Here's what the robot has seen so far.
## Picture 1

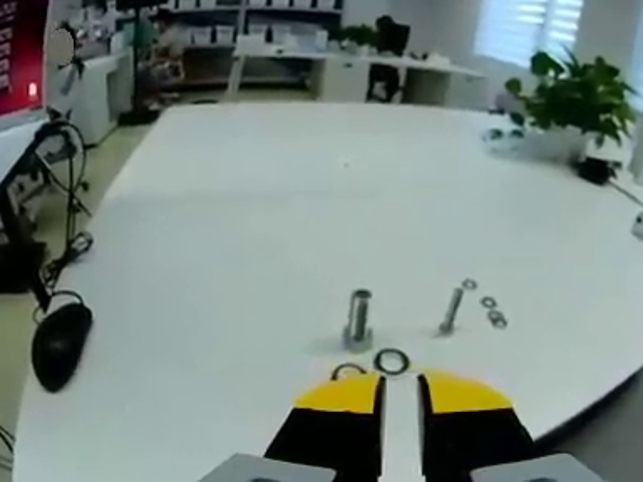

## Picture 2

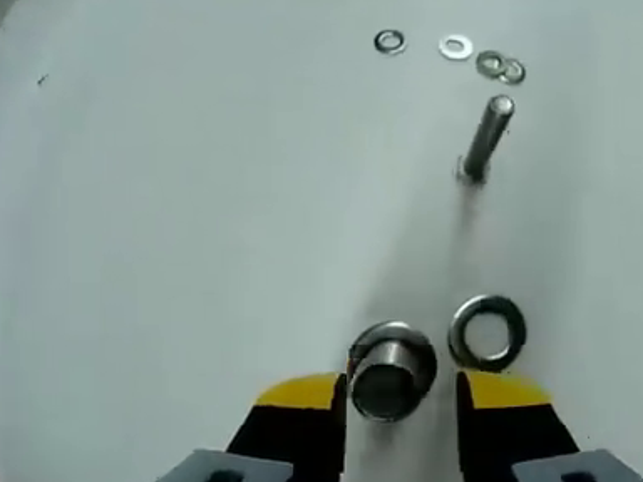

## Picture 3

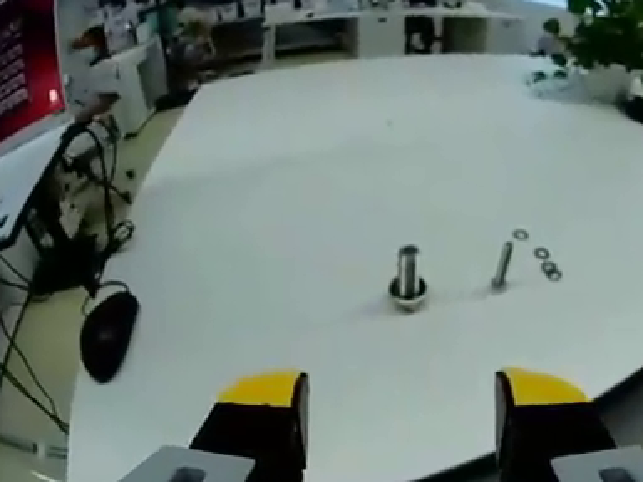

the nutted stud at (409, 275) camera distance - 31 centimetres
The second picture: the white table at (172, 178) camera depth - 20 centimetres
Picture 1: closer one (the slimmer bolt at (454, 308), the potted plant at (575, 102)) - the slimmer bolt
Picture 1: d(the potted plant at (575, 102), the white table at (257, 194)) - 88 centimetres
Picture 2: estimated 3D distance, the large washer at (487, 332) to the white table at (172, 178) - 19 centimetres
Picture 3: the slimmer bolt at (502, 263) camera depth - 32 centimetres
